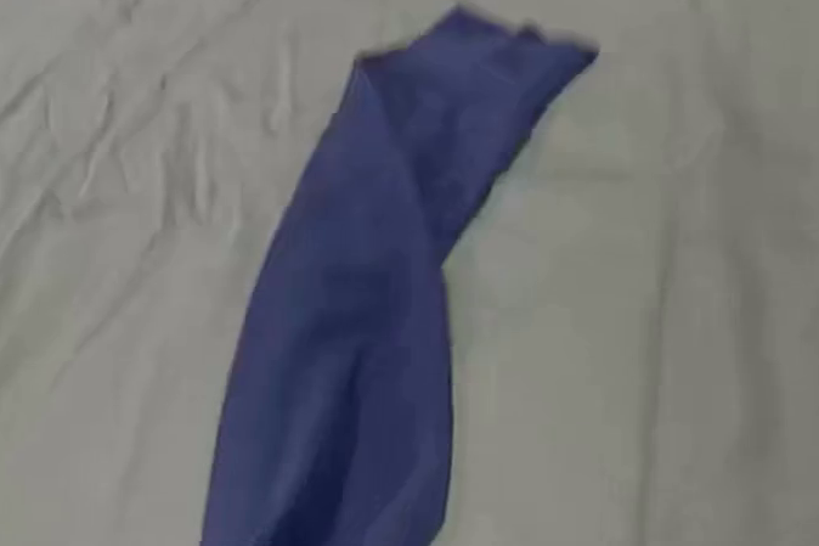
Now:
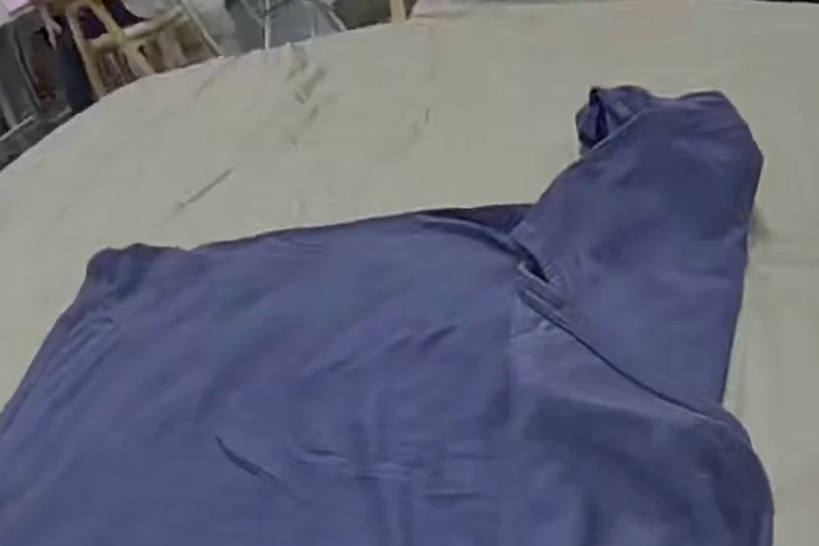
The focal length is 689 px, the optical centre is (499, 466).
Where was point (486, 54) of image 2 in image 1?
out of view
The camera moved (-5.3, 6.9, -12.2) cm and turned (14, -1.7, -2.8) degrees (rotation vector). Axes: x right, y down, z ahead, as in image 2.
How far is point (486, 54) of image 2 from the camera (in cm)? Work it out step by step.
Match in image 1: out of view, so can't triangulate
Depth by eye ≈ 68.6 cm
